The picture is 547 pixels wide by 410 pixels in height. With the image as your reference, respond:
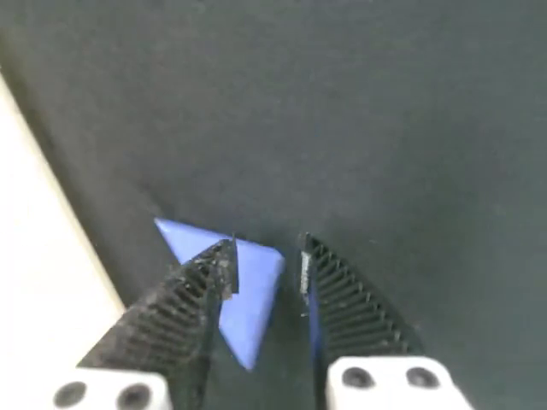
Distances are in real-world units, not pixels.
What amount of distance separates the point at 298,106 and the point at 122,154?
0.070 meters

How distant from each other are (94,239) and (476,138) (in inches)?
6.47

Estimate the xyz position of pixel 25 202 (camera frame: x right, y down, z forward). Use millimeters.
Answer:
(-83, 1, 133)

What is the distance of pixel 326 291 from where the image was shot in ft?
0.337

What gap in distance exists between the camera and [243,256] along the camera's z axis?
15.0cm

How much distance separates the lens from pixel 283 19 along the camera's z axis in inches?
5.86

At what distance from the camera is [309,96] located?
0.155 m

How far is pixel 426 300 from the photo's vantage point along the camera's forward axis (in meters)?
0.181

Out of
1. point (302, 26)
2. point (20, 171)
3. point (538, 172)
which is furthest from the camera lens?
point (538, 172)

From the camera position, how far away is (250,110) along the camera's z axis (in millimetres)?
151

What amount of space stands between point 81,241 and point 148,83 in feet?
0.203

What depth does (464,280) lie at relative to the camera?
0.602 feet

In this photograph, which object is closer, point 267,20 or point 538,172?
point 267,20

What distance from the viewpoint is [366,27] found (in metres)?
0.154

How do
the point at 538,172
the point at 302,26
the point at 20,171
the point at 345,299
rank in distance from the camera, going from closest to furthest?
the point at 345,299 → the point at 20,171 → the point at 302,26 → the point at 538,172

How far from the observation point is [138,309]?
93 millimetres

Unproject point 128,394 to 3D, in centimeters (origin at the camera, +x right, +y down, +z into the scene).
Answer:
(-2.6, 3.7, 7.3)

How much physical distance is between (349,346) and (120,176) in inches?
4.01

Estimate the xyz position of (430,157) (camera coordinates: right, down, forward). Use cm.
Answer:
(7.0, -1.8, 16.9)

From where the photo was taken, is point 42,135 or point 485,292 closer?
point 42,135

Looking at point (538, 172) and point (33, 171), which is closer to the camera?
point (33, 171)

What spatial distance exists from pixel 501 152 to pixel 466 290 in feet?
0.217
